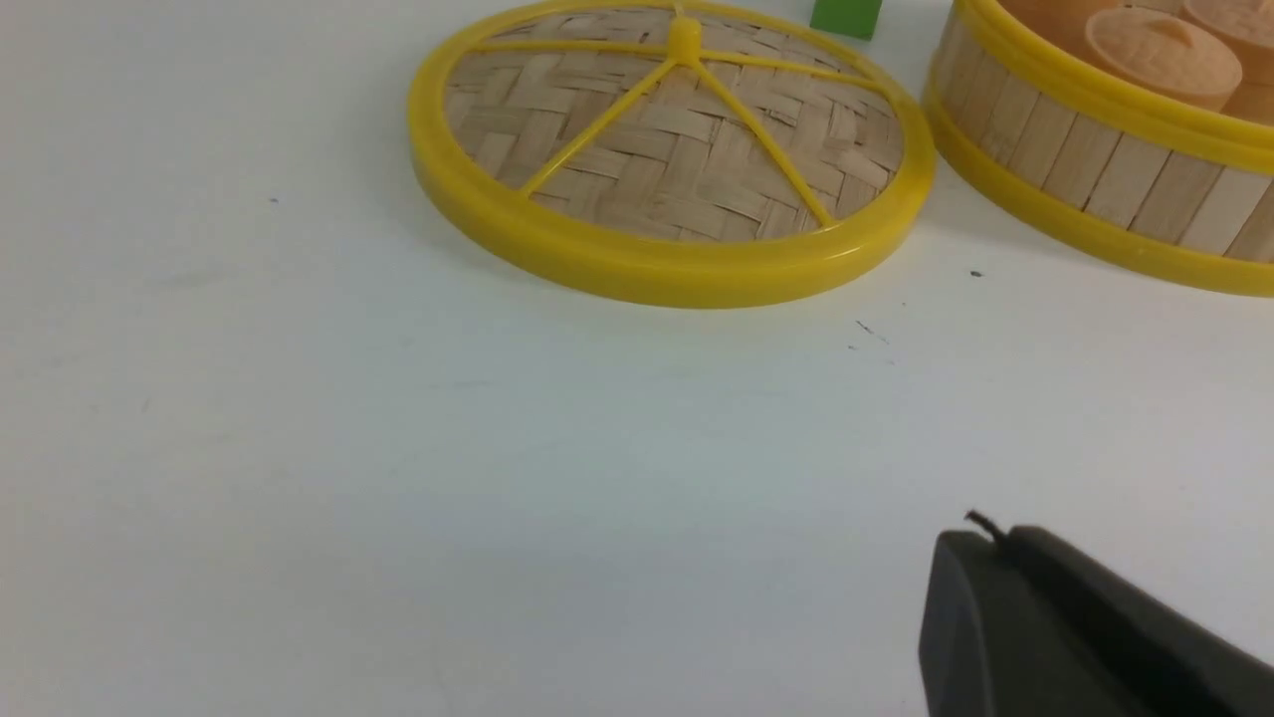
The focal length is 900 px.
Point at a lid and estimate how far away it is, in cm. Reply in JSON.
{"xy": [674, 154], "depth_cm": 32.2}
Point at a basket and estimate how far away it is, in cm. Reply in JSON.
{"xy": [1104, 165], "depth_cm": 33.5}
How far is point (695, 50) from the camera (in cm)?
35.1
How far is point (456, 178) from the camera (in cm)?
31.4
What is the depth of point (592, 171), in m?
0.32
